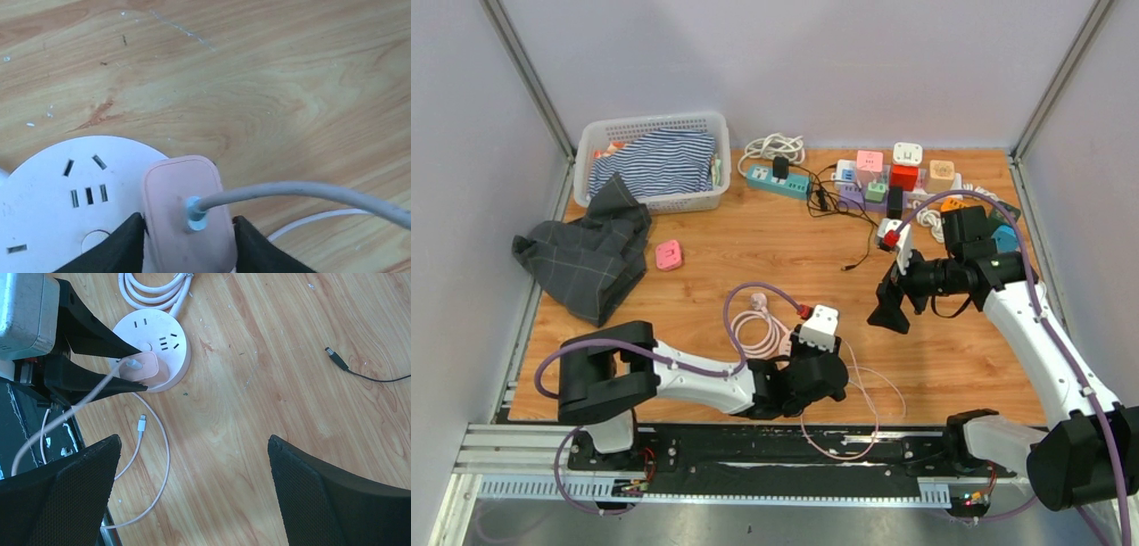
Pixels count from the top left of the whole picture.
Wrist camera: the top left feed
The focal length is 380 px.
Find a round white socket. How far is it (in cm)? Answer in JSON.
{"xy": [45, 217], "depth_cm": 16.2}
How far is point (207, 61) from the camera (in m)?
0.22
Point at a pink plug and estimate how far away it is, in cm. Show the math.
Pixel: (199, 252)
Edge pixels: (148, 228), (229, 213)
Span in pixels = sqrt((229 - 148)^2 + (228 - 213)^2) = 82 px
Real span ≈ 2.9 cm
Depth = focal length * real span / span in pixels = 380 * 2.9 / 82 = 13.4 cm
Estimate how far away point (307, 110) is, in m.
0.22
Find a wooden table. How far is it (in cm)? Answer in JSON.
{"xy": [357, 59], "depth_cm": 22.7}
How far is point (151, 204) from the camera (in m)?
0.14
